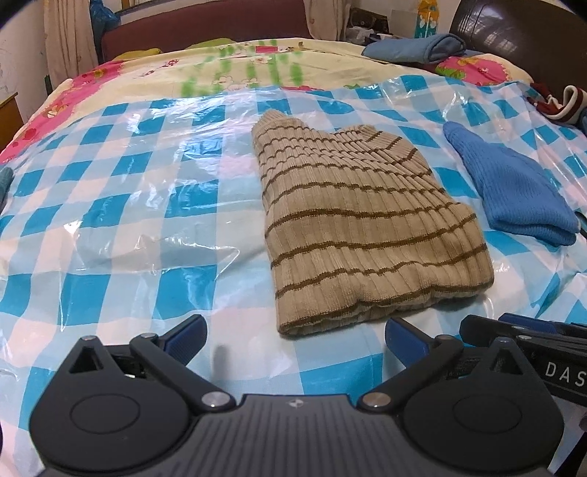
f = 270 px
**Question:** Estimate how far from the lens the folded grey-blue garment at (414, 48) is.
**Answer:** 61.5 cm.

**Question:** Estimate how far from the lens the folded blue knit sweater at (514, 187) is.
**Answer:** 26.4 cm.

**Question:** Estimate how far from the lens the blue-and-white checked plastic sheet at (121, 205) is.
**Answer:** 26.0 cm.

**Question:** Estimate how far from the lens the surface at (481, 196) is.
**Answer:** 30.2 cm.

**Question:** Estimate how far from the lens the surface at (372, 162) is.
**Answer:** 24.9 cm.

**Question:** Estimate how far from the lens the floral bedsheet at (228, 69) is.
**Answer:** 53.2 cm.

